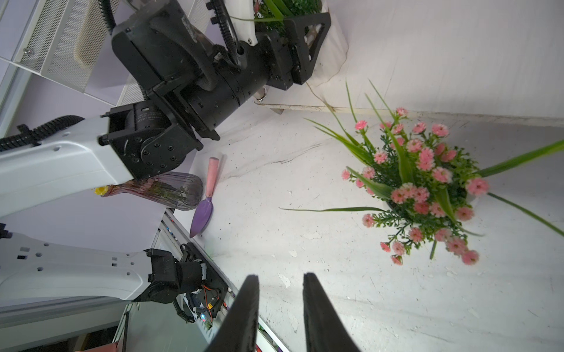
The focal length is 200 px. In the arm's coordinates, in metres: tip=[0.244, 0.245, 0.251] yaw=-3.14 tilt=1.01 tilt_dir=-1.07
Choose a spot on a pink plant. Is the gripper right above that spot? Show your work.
Pink plant: pixel (476, 185)
Where the gripper would land: (385, 267)
Offset right in the picture ≈ 0.091 m
Offset up in the picture ≈ 0.052 m
Picture right, in the arm's axes = (cos(yaw), sin(yaw)) = (cos(-3.14), sin(-3.14)) = (-1.000, -0.002)
Picture up, in the arm's axes = (-sin(yaw), cos(yaw)) = (0.002, -1.000)
Move = offset right × picture right + offset up × picture up = 0.091 × (-1.000, -0.002) + 0.052 × (0.002, -1.000) = (-0.091, -0.052) m
New position = tip + move = (0.244, 0.245) + (-0.091, -0.052) = (0.153, 0.193) m
Distance to move = √((-0.091)² + (-0.052)²) = 0.105 m
Lined up (within 0.02 m)? 0.105 ≥ 0.02, so no
